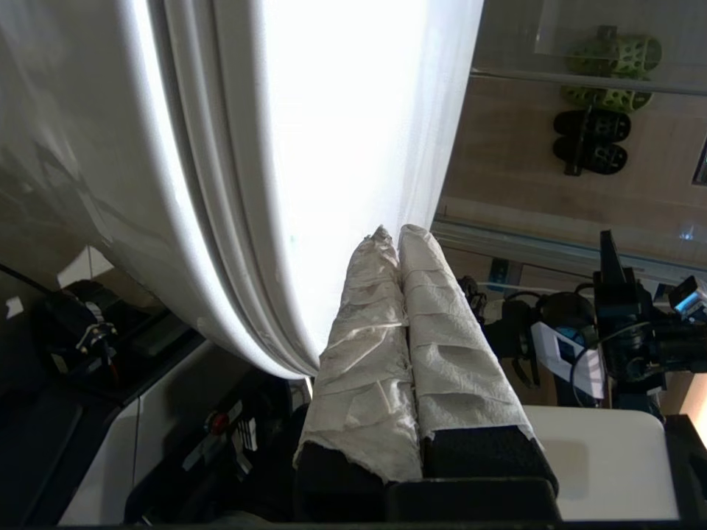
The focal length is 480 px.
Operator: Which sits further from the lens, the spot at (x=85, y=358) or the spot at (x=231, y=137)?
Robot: spot at (x=85, y=358)
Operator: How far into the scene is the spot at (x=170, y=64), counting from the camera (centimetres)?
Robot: 15
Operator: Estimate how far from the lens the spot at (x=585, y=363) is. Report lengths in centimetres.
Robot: 62
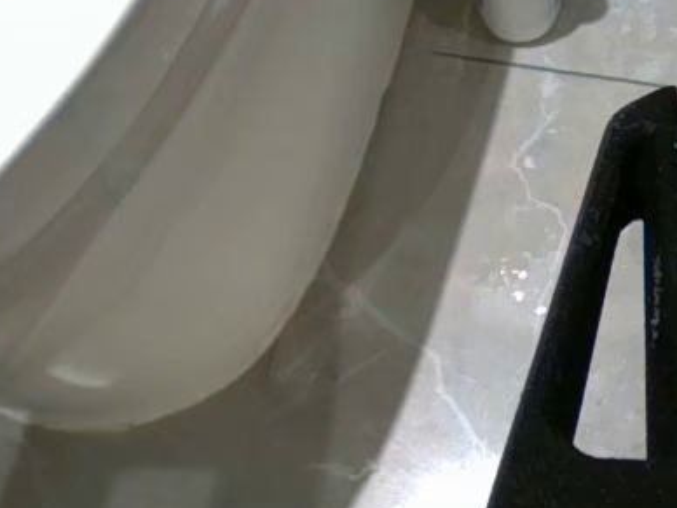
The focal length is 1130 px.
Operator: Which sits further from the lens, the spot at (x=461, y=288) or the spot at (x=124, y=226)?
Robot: spot at (x=461, y=288)
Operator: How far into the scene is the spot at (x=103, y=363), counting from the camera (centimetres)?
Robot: 67
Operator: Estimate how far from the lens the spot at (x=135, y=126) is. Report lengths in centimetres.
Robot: 45
